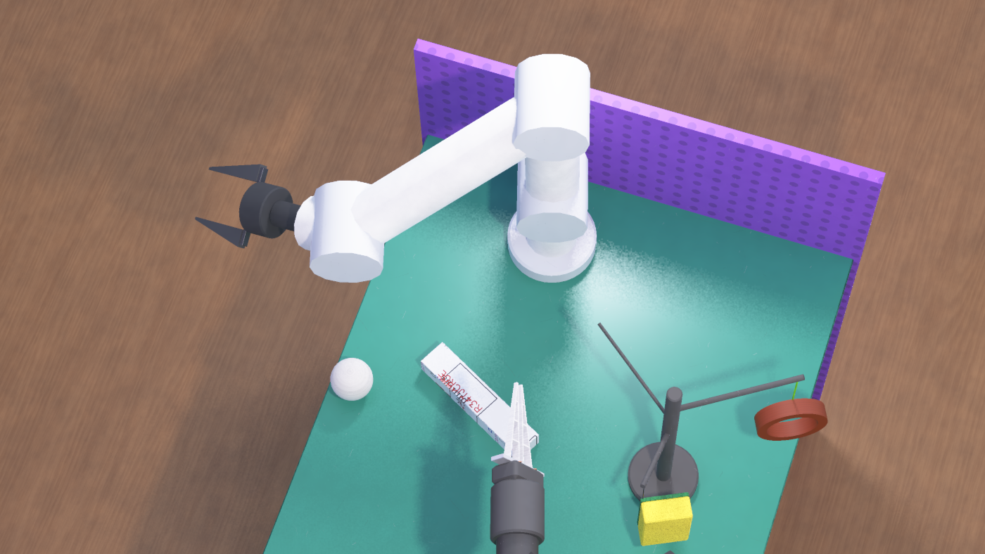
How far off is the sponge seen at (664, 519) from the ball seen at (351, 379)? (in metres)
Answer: 0.55m
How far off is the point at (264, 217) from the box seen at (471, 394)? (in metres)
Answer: 0.42m
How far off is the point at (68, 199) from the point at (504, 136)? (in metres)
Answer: 1.61m
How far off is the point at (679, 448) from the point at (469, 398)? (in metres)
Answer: 0.33m
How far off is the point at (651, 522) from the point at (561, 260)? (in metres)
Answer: 0.52m
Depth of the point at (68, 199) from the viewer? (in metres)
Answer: 4.82m
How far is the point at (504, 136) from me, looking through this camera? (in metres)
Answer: 3.46m
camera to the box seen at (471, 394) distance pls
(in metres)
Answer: 3.75m
